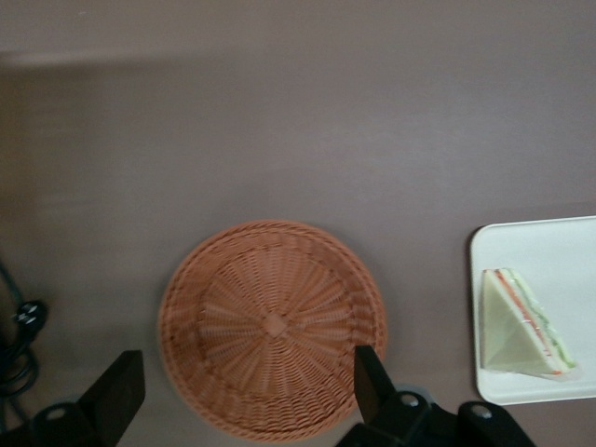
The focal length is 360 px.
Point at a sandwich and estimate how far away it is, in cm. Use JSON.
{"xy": [526, 323], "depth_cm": 45.1}
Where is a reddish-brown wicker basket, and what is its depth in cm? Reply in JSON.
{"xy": [273, 326], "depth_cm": 50.6}
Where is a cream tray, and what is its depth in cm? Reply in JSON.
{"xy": [548, 251], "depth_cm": 51.6}
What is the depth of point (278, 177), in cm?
50.8
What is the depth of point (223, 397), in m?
0.49
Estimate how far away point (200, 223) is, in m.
0.51
